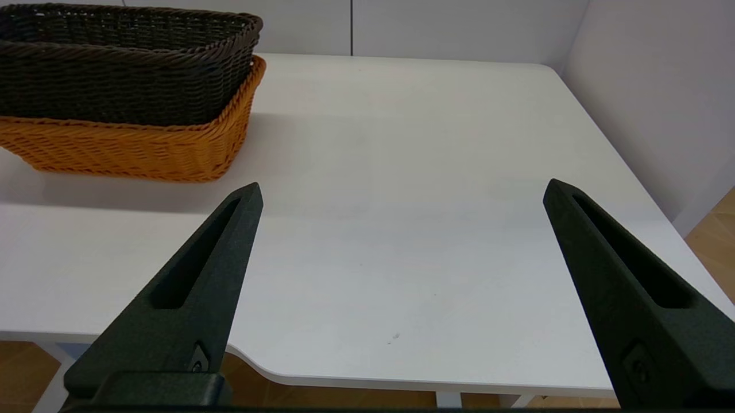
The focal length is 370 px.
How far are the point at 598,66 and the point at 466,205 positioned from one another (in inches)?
15.62

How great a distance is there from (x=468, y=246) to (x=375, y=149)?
184 mm

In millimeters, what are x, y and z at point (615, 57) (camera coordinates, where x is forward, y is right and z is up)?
(548, 368, 226)

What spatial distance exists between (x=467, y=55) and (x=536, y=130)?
9.95 inches

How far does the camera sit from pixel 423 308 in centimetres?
29.8

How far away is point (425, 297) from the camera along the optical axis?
0.306m

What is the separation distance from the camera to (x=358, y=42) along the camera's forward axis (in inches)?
26.78

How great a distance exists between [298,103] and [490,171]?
0.299m

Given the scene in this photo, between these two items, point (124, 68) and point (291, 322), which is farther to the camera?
point (124, 68)

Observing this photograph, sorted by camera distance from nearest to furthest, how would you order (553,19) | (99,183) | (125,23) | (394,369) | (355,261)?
(394,369) < (355,261) < (99,183) < (125,23) < (553,19)

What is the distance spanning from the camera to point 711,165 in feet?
1.292

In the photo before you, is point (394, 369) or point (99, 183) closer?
point (394, 369)

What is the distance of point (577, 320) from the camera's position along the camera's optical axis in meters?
0.292

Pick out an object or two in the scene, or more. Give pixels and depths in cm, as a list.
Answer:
- orange basket [132, 149]: 37.9 cm
- dark basket [121, 63]: 33.8 cm

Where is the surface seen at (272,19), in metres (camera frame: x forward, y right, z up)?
(0.657, -0.171, 0.337)

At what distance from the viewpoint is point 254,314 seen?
29.2cm

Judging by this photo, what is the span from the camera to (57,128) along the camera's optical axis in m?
0.362

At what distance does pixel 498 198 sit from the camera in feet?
1.317
